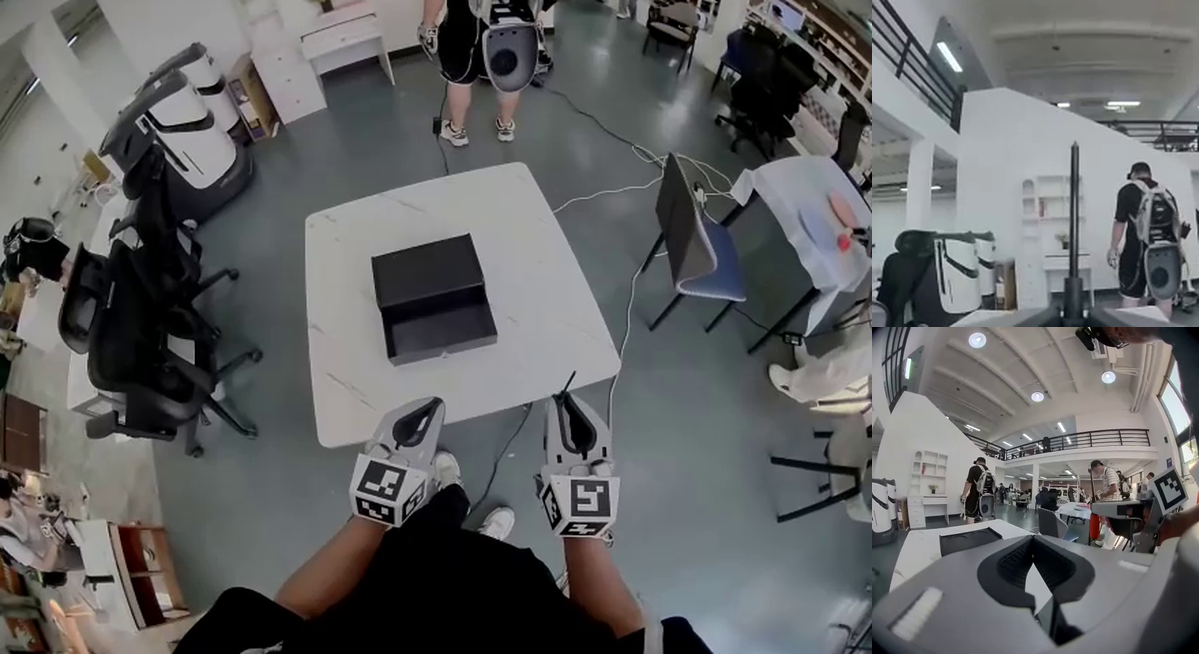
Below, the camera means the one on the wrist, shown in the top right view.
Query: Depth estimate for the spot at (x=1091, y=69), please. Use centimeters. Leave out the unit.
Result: 653.8
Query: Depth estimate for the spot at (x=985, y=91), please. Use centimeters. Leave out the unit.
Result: 420.5
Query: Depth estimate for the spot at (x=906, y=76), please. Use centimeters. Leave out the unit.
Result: 287.7
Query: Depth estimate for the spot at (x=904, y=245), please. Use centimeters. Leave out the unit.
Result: 132.8
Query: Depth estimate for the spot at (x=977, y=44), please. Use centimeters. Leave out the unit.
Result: 518.2
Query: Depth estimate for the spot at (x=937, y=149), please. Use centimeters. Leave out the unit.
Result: 349.0
